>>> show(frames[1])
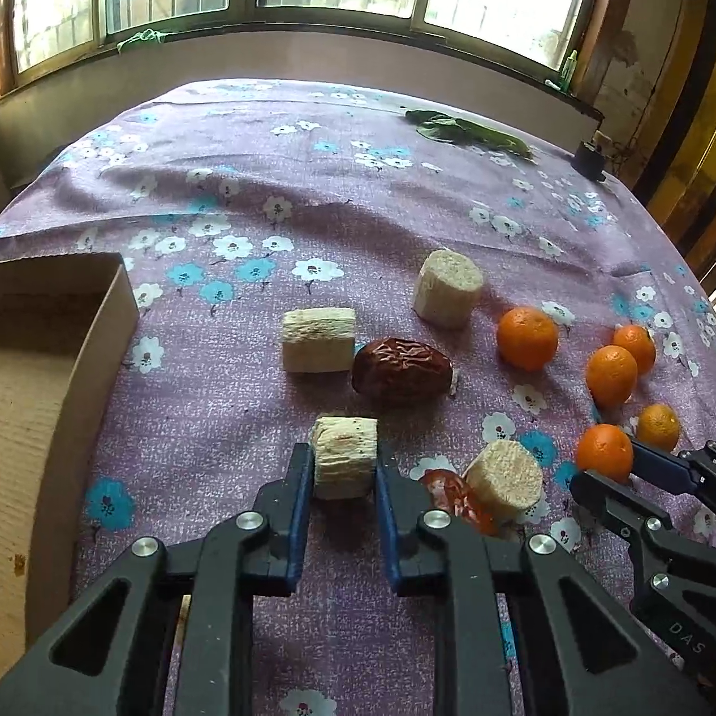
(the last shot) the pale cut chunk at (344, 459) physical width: 2 cm.
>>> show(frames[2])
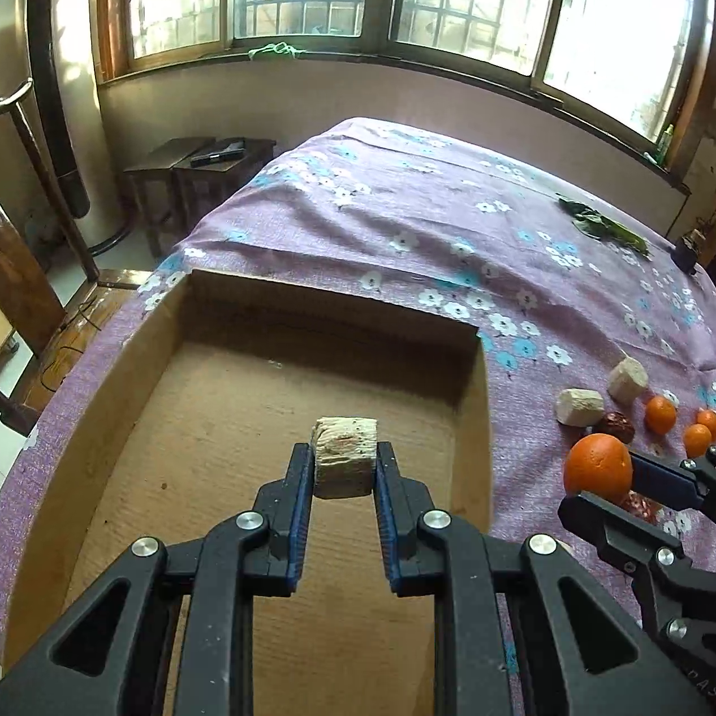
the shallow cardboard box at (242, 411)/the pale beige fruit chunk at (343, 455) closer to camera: The pale beige fruit chunk.
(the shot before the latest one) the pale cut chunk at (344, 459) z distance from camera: 11 cm.
